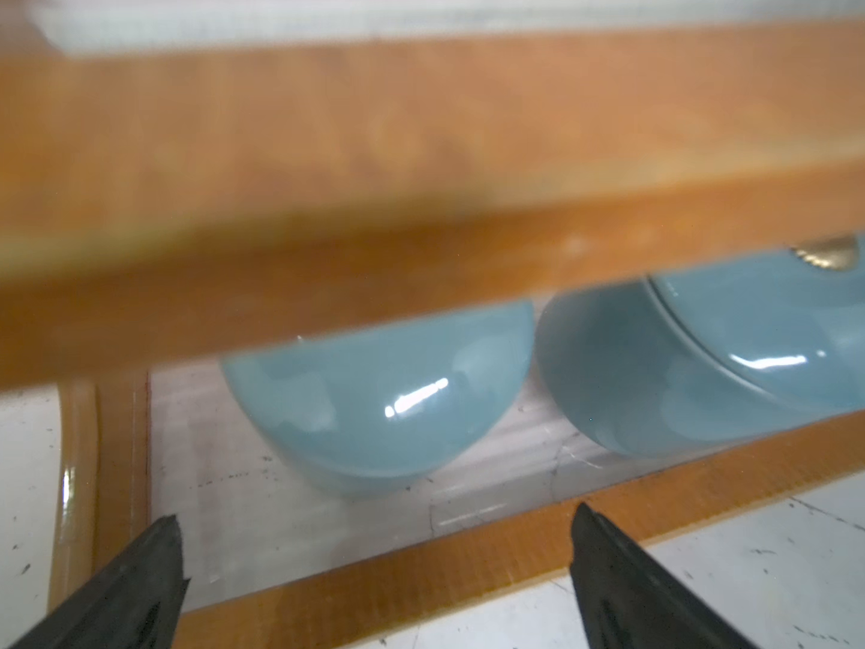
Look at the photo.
How far forward along the gripper's axis does the neighbour canister @ (715, 367) sit relative to the gripper's fingertips? No need to be exact. Tell me briefly.
Answer: That'd be 2 cm.
Distance from the end of the fingers to the end canister @ (374, 409), please. No need to be exact. Tell me briefly.
Answer: About 4 cm straight-line.
Should the hand be moved left or right to match up with the neighbour canister @ (715, 367)? Tell me briefly.
Answer: I'm going with right.
